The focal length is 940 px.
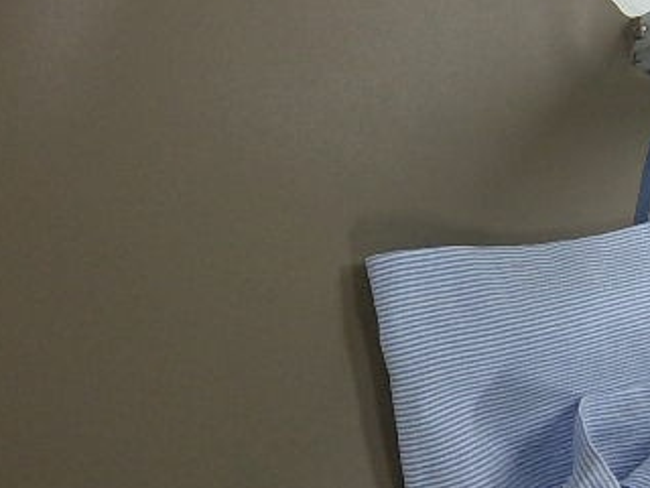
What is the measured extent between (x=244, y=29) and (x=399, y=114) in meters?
0.085

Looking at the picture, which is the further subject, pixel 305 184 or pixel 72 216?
pixel 305 184

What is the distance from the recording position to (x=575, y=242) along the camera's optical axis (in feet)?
1.598

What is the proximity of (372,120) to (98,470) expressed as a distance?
0.644 ft

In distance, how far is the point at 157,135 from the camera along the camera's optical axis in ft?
1.298

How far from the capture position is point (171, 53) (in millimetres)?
405

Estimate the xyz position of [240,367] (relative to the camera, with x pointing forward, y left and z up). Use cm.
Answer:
(39.6, 3.4, -5.1)

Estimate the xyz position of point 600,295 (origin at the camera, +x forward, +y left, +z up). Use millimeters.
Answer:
(484, -144, -27)

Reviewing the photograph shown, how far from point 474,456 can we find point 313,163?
152mm

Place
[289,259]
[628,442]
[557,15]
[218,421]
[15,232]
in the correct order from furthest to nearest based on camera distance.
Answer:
[557,15], [628,442], [289,259], [218,421], [15,232]

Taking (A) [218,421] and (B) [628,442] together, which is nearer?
(A) [218,421]

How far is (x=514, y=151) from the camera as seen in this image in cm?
48.5

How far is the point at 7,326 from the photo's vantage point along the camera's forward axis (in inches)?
14.09

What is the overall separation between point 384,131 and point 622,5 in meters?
0.332

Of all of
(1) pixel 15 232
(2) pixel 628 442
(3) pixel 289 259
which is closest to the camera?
(1) pixel 15 232

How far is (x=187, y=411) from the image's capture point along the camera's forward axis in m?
0.383

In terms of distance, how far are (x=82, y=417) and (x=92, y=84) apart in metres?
0.131

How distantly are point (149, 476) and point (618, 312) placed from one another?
0.838 ft

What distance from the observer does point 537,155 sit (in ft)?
1.610

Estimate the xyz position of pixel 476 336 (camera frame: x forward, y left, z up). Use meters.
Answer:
(0.442, -0.071, -0.044)

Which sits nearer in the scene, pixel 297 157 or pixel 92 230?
pixel 92 230

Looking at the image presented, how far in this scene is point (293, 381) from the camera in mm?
406

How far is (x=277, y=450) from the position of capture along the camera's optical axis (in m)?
0.397
